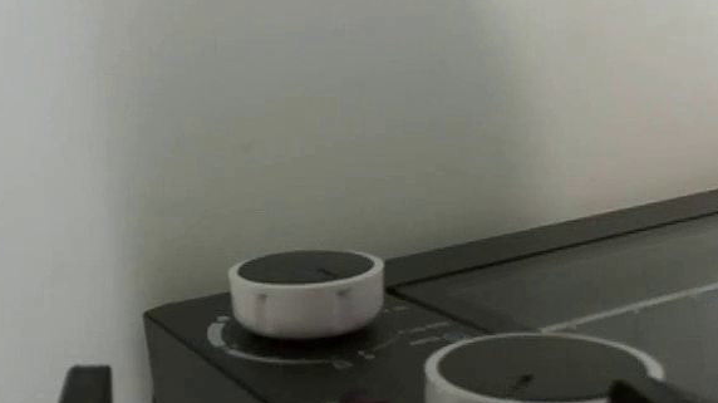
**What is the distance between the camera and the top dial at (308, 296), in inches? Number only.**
9.2

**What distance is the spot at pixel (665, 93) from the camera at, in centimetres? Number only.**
42.4

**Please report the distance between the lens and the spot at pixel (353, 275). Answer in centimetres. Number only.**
24.0

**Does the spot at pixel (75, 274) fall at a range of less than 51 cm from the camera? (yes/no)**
Yes

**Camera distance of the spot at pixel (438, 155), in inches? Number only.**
14.3

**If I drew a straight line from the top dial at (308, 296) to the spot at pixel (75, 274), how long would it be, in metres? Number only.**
0.096

